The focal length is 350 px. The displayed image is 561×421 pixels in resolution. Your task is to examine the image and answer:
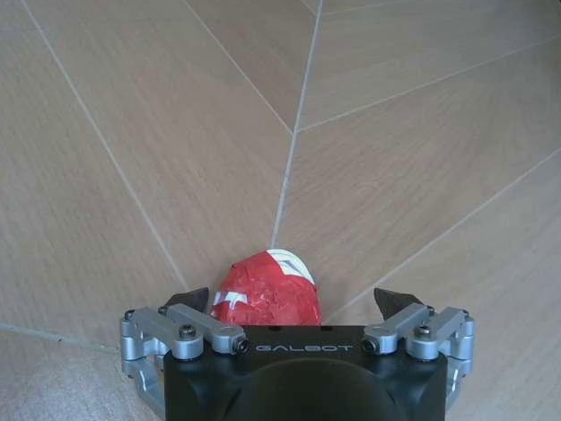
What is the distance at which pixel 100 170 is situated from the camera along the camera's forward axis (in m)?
0.244

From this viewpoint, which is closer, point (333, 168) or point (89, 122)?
point (89, 122)

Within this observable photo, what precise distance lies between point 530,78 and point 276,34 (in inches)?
13.93

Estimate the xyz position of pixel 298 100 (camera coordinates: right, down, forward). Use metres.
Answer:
(0.017, -0.104, 0.333)

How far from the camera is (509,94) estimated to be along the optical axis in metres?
0.438

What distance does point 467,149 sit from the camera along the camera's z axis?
36.0cm

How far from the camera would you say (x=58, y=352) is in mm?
183

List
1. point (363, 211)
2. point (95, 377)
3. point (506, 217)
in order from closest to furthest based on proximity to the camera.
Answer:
point (95, 377) → point (363, 211) → point (506, 217)

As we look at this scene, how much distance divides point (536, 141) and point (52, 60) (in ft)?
1.613

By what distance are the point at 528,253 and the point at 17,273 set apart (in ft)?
1.260

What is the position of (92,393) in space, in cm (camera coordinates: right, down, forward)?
(-9.7, 9.5, 17.8)

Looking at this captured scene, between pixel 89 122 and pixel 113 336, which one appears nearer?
pixel 113 336

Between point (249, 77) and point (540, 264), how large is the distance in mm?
309

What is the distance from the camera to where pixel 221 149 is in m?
0.280

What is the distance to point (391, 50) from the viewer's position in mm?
419

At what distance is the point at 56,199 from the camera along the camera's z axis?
0.224 m

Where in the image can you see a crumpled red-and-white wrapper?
(263, 291)

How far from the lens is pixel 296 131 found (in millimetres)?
311
